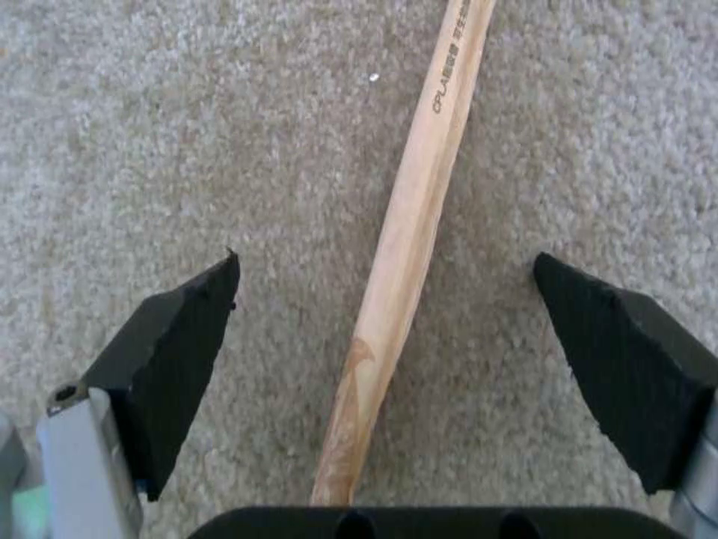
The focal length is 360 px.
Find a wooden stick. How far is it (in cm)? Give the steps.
Position in the image: (402, 257)
Endpoints: (378, 245), (429, 259)
Size in pixels = sqrt((429 - 378)^2 + (259 - 245)^2) = 53 px
Real size ≈ 1.7 cm
Depth = focal length * real size / size in pixels = 360 * 1.7 / 53 = 11.5 cm
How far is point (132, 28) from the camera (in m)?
0.151
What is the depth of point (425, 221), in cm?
11.3
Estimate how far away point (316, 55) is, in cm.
13.9
